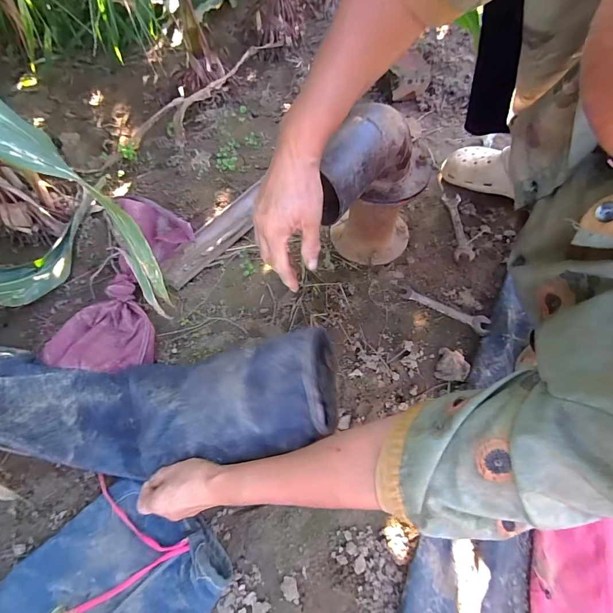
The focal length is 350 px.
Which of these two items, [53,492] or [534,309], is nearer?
[534,309]

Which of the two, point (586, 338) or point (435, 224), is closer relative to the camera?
point (586, 338)

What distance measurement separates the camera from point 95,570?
0.439 metres

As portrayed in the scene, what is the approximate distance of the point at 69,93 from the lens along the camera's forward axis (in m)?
0.944

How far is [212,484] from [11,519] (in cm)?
33.3

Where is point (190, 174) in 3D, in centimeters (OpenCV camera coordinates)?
(-25.9, -29.6, 78.4)

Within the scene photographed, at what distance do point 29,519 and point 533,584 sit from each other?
0.649m

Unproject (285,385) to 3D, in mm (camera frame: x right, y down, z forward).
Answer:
(-22, 82, 361)

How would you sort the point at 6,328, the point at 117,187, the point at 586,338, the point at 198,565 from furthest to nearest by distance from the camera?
the point at 117,187 → the point at 6,328 → the point at 198,565 → the point at 586,338

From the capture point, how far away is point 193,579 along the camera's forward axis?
1.372ft

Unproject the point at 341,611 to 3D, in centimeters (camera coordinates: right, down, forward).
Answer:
(4.2, 37.2, 42.7)

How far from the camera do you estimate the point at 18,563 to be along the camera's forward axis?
44.4 cm

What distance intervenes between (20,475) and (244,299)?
1.358ft

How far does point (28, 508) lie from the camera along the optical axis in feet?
1.578

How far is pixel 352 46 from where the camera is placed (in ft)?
0.986

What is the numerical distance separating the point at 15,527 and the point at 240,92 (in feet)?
3.387

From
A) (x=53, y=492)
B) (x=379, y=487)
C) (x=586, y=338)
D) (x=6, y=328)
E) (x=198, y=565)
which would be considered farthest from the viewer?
(x=6, y=328)

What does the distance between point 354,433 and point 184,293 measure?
43.2 centimetres

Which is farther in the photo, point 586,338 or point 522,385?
point 522,385

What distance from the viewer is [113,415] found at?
0.488 metres

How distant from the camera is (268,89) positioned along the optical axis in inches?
36.29

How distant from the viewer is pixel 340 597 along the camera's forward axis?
432mm

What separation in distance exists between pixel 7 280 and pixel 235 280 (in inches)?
15.54
